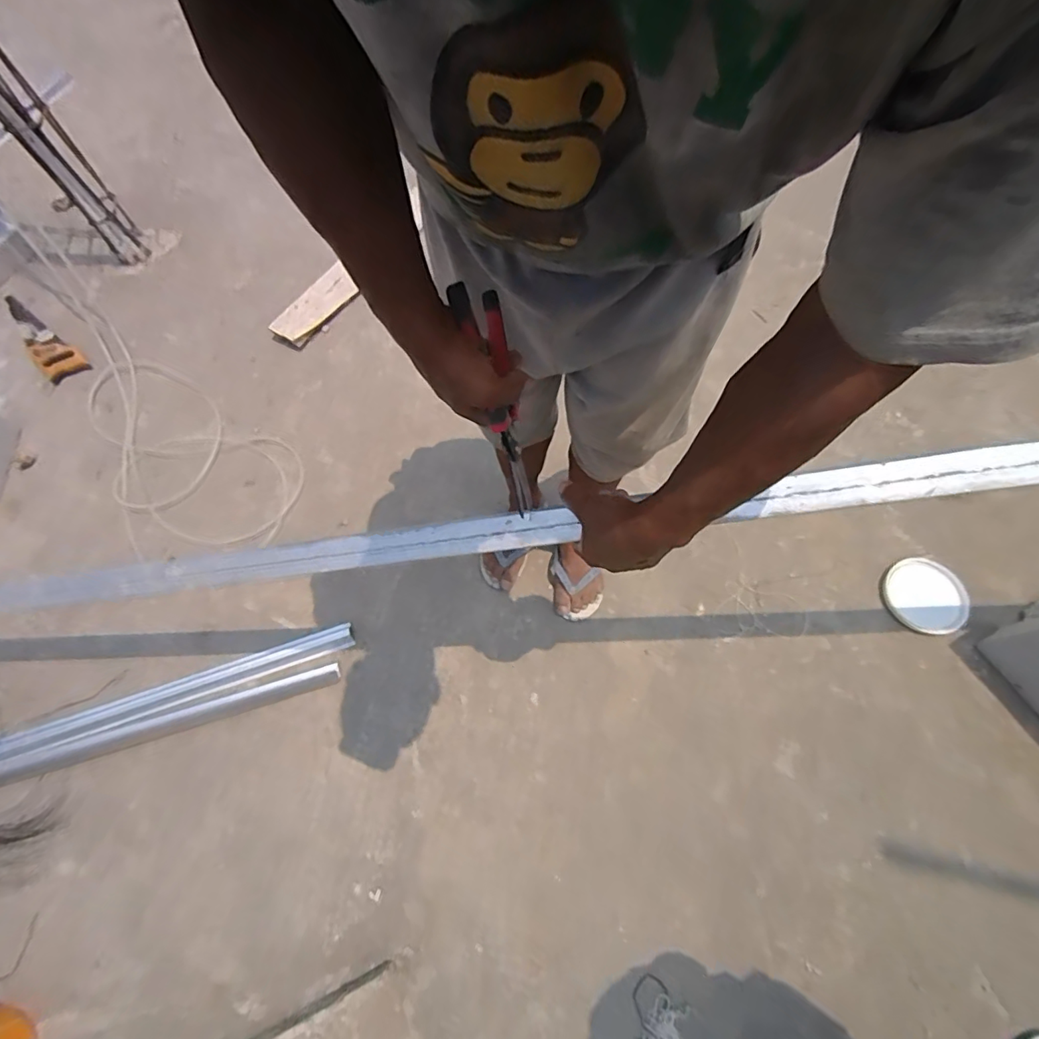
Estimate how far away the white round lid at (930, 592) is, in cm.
102.8
